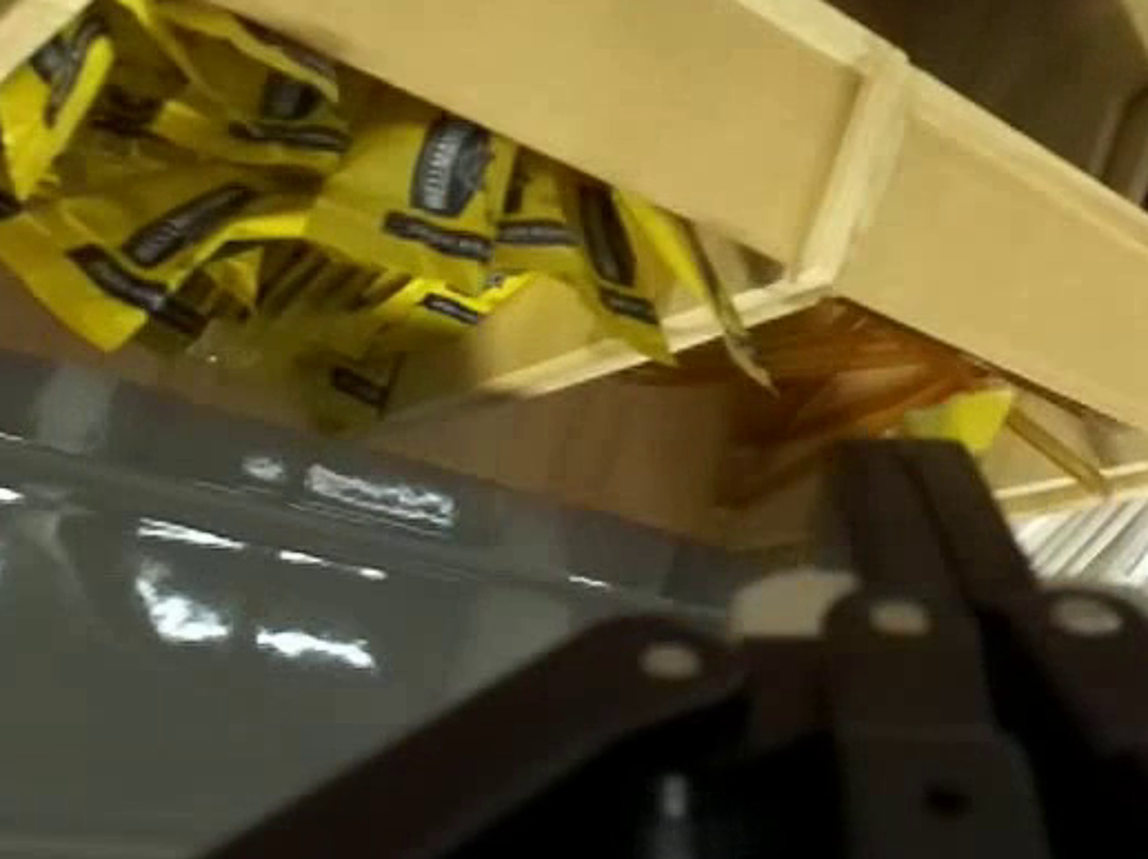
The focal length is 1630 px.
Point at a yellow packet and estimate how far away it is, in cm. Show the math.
Position in the image: (400, 214)
Opposite edges: (392, 268), (448, 117)
Span in pixels = sqrt((448 - 392)^2 + (268 - 117)^2) = 161 px
Actual span: about 2.8 cm
Depth = focal length * actual span / span in pixels = 1630 * 2.8 / 161 = 28.3 cm
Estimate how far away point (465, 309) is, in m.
0.402
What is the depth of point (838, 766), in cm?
10.0
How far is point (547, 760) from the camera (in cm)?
10.6
